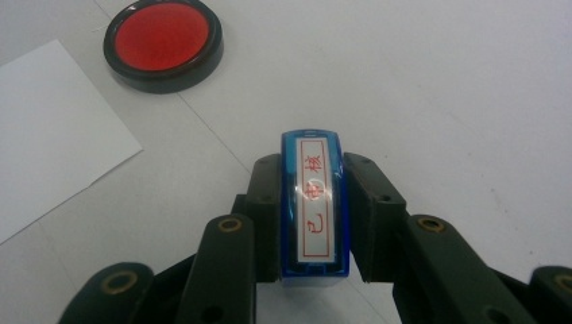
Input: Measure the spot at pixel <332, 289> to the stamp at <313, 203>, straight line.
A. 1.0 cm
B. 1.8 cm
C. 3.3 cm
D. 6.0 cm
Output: D
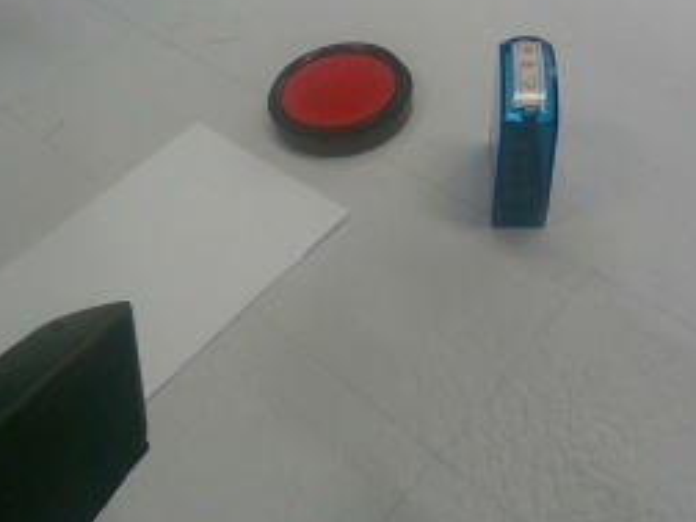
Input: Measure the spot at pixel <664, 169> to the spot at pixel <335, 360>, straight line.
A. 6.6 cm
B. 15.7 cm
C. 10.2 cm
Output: B
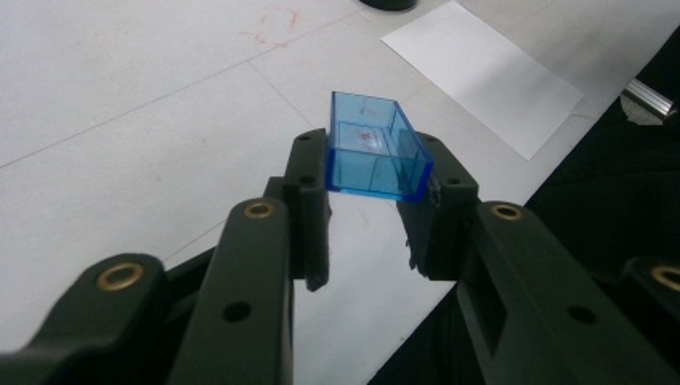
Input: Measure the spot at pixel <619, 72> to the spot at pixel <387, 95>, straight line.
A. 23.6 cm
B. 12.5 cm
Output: A
